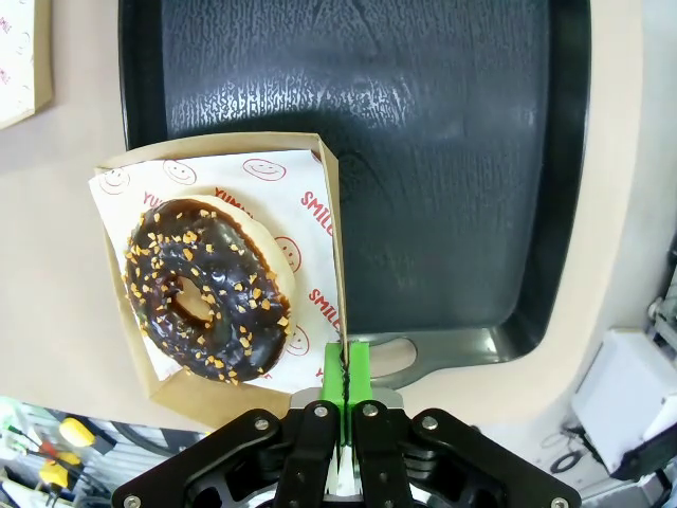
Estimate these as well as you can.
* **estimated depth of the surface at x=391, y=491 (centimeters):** 7.3
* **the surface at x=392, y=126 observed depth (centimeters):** 22.4
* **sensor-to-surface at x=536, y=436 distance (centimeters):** 170.6
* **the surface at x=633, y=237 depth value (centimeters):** 116.7
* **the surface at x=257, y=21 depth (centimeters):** 19.2
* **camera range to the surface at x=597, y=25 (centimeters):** 19.3
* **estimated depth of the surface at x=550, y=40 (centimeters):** 19.7
